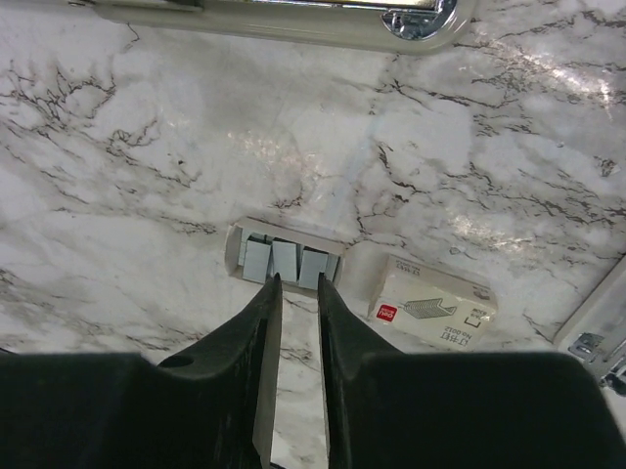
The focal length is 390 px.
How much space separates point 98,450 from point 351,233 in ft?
0.53

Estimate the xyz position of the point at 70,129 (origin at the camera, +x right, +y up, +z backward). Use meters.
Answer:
(-0.125, 0.055, -0.194)

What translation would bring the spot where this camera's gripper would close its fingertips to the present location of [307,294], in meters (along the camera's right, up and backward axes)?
(0.002, -0.010, -0.048)

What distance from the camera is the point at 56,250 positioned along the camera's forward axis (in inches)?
9.16

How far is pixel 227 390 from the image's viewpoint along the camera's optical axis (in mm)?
68

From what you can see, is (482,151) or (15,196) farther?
(15,196)

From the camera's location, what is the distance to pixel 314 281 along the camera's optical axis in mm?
192

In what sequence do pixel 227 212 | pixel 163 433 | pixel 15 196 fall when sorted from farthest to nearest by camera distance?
pixel 15 196 → pixel 227 212 → pixel 163 433

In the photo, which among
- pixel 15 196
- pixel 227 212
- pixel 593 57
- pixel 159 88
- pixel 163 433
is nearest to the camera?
pixel 163 433

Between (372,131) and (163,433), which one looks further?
(372,131)

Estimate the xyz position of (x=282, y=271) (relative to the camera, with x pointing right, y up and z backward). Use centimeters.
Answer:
(-1.7, -1.7, -19.4)

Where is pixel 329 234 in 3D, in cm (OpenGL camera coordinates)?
(0.7, 0.1, -19.4)

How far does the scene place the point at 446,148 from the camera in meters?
0.17

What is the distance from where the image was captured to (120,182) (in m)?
0.20

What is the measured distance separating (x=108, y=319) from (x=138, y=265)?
5.5 cm

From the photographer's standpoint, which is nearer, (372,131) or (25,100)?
(372,131)

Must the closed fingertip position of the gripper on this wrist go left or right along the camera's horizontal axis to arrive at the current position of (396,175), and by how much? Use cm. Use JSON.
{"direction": "right", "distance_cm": 4.3}

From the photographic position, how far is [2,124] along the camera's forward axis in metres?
0.20

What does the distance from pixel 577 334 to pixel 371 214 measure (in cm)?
11.5

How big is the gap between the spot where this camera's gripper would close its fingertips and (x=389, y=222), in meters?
0.06

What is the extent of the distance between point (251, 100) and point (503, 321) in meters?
0.17

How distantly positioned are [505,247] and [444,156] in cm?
5.3

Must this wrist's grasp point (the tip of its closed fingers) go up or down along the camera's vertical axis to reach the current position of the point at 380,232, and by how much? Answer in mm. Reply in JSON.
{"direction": "up", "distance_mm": 22}

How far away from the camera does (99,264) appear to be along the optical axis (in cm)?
23.1

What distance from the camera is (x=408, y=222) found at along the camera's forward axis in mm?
183

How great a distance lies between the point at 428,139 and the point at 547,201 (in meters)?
0.06

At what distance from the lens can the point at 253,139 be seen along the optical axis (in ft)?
0.59
